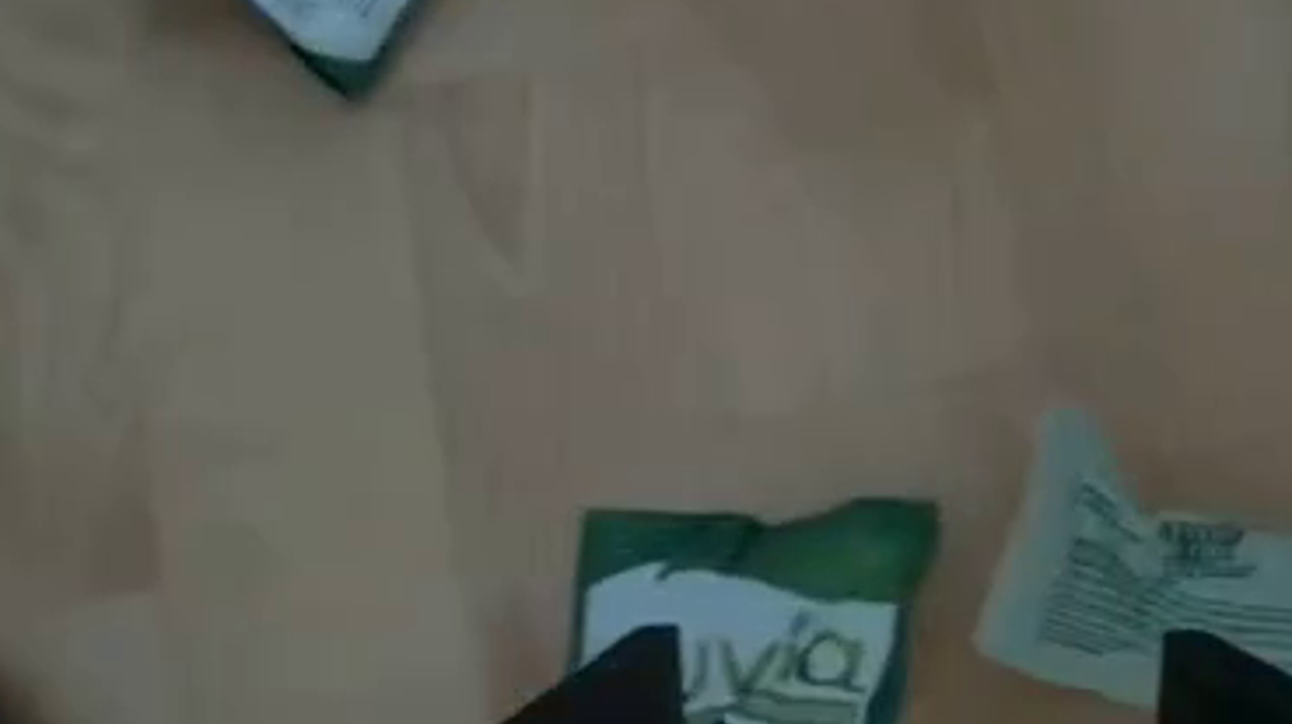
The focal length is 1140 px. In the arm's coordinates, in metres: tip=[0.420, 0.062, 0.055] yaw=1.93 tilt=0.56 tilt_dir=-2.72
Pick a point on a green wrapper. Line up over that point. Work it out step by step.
Green wrapper: pixel (747, 673)
Spot straight below the gripper: (896, 689)
Offset right in the picture ≈ -0.021 m
Offset up in the picture ≈ 0.003 m
Picture right, in the arm's axes = (cos(yaw), sin(yaw)) = (cos(1.93), sin(1.93)) = (-0.352, 0.936)
Picture up, in the arm's axes = (-sin(yaw), cos(yaw)) = (-0.936, -0.352)
Move = offset right · picture right + offset up · picture up = -0.021 · (-0.352, 0.936) + 0.003 · (-0.936, -0.352) = (0.005, -0.021) m
New position = tip + move = (0.420, 0.062) + (0.005, -0.021) = (0.425, 0.041) m
Length of the move = √(0.005² + (-0.021)²) = 0.022 m
Lined up before moving (within 0.02 m)? 0.022 ≥ 0.02, so no
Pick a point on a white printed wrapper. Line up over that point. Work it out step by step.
White printed wrapper: pixel (1178, 582)
Spot straight below the gripper: (896, 689)
Offset right in the picture ≈ 0.039 m
Offset up in the picture ≈ 0.015 m
Picture right, in the arm's axes = (cos(yaw), sin(yaw)) = (cos(1.93), sin(1.93)) = (-0.352, 0.936)
Picture up, in the arm's axes = (-sin(yaw), cos(yaw)) = (-0.936, -0.352)
Move = offset right · picture right + offset up · picture up = 0.039 · (-0.352, 0.936) + 0.015 · (-0.936, -0.352) = (-0.028, 0.031) m
New position = tip + move = (0.420, 0.062) + (-0.028, 0.031) = (0.392, 0.093) m
Length of the move = √((-0.028)² + 0.031²) = 0.042 m
Lined up before moving (within 0.02 m)? 0.042 ≥ 0.02, so no
